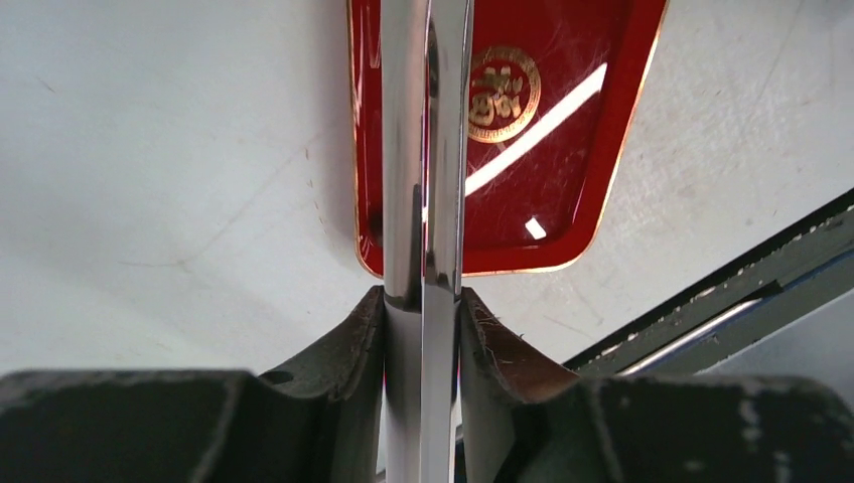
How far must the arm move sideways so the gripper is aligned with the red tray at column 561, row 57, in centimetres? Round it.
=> right by 8
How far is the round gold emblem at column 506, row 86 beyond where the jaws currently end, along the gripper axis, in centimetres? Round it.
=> 15
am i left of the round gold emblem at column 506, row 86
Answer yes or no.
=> Yes.
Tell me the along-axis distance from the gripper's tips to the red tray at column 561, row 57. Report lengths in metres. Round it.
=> 0.16
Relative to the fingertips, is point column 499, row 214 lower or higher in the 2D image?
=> Higher.
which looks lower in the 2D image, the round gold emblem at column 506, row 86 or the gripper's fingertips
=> The gripper's fingertips.
